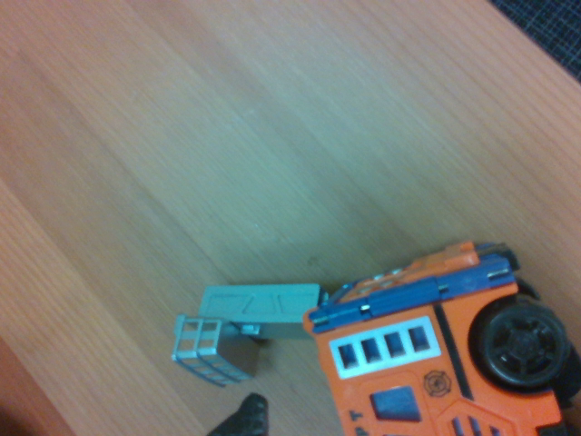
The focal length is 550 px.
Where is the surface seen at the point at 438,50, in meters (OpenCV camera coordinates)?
(0.046, -0.052, 0.176)

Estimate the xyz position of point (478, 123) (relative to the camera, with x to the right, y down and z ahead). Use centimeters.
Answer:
(5.9, -2.8, 17.5)

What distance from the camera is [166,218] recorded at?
200 millimetres

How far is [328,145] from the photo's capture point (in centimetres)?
18.4

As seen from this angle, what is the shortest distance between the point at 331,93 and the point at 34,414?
0.558 ft

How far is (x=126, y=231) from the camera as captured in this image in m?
0.206

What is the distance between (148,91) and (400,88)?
0.301ft

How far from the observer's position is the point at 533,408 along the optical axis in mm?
132

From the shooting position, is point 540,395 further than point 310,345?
No

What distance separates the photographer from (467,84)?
175 mm

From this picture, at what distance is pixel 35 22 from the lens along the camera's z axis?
0.216 meters

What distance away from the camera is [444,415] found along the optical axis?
0.456 feet

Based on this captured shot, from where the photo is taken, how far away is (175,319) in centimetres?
20.2

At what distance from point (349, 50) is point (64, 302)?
0.142 metres

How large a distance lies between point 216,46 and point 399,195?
8.4 centimetres

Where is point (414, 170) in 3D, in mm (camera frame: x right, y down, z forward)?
(40, -14, 180)

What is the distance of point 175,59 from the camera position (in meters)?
0.202

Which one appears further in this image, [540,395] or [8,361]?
[8,361]

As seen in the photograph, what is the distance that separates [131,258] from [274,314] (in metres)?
0.063

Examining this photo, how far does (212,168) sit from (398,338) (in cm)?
9.0
